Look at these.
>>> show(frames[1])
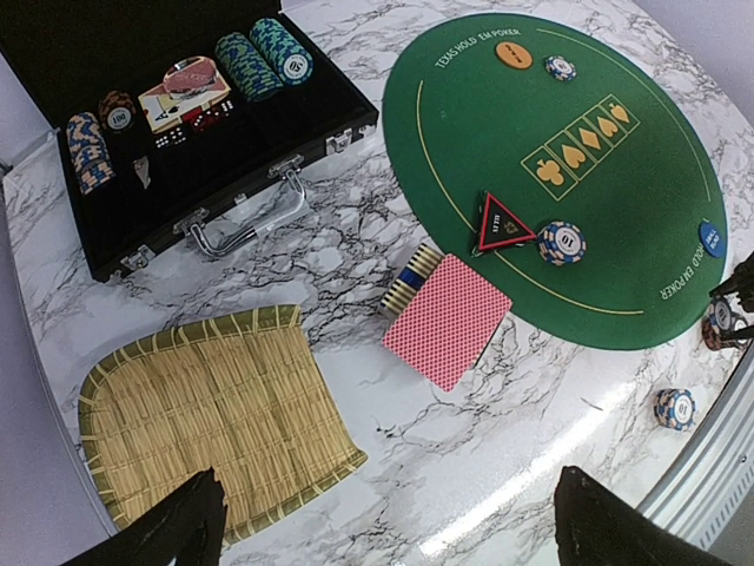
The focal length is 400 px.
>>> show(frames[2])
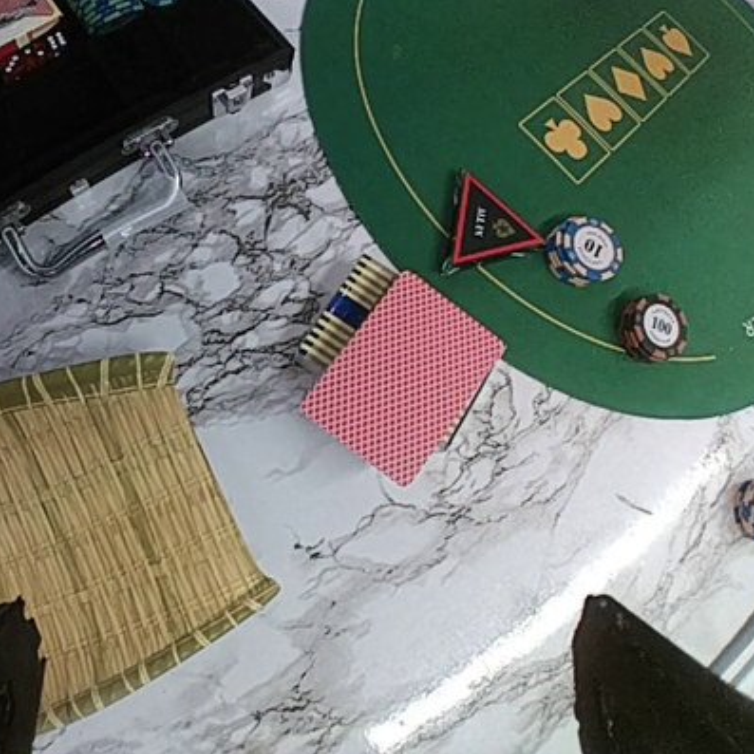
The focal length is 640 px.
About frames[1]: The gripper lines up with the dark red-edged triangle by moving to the right.
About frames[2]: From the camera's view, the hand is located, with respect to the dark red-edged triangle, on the left.
